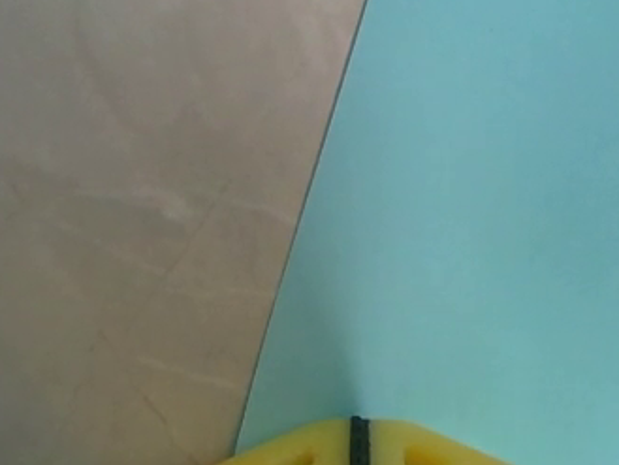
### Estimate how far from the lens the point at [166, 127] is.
0.065 m

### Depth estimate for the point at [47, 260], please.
0.062 m

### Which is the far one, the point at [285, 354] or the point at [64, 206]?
the point at [285, 354]

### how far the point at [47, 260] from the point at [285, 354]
0.031 m

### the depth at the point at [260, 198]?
0.074 m

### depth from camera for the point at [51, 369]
0.066 m

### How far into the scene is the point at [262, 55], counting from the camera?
0.068 m

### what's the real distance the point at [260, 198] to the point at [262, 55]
0.014 m

